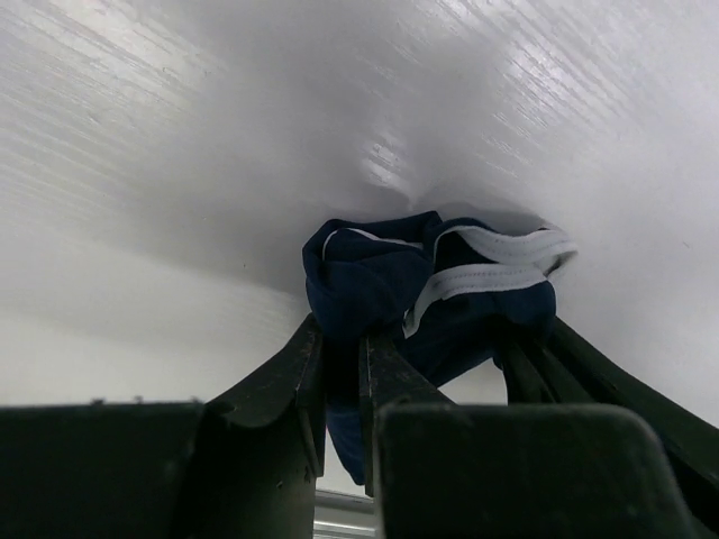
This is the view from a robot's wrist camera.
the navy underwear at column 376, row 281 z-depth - 12.9 cm.
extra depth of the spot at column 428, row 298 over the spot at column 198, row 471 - 11.1 cm.
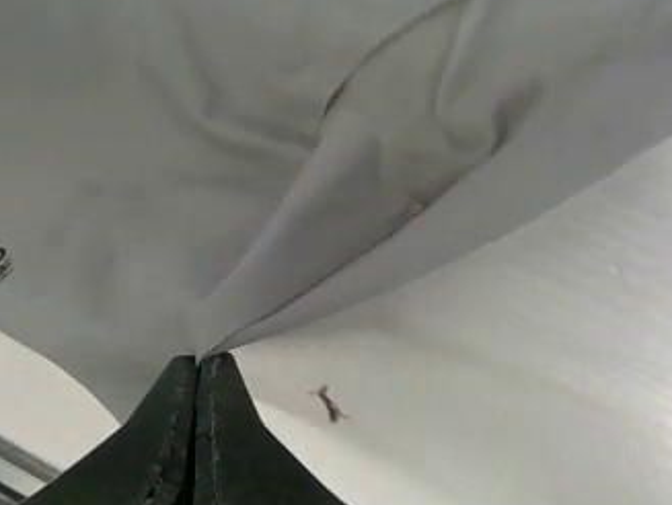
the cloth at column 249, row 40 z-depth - 23.8 cm.
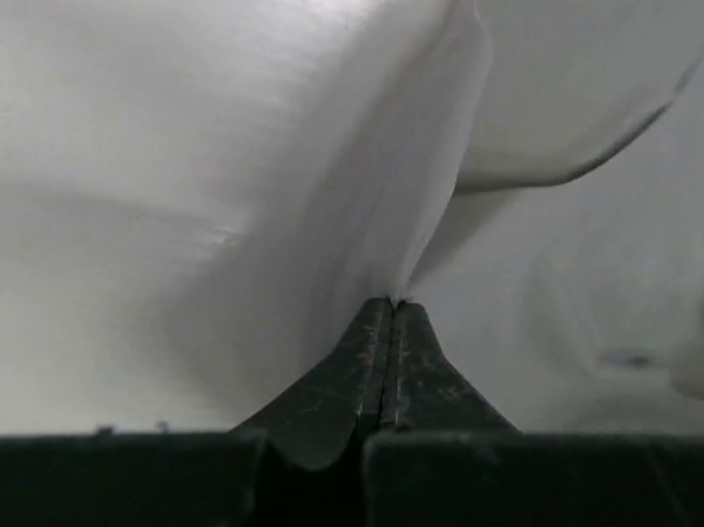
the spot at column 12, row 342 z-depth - 17.5 cm.
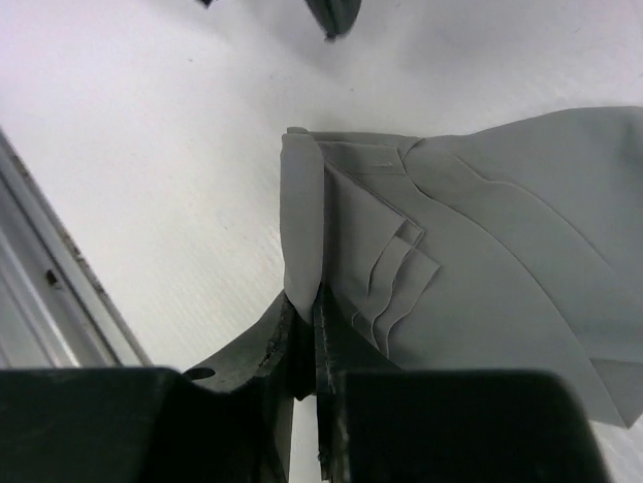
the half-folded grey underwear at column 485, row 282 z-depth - 13.5 cm.
